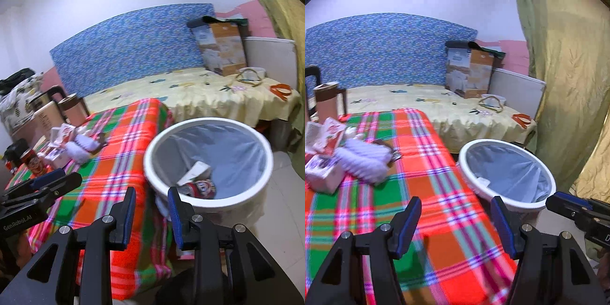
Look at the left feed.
The estimated depth of the red cup located at (200, 188) from the camera is 30.8 cm.
In camera coordinates, the white carton located at (194, 171) has a depth of 35.3 cm.
The white carton located at (194, 171) lies at a distance from the bin located at (200, 122) of about 12.4 cm.
From the lens, point (212, 235) is about 6.1 cm away.
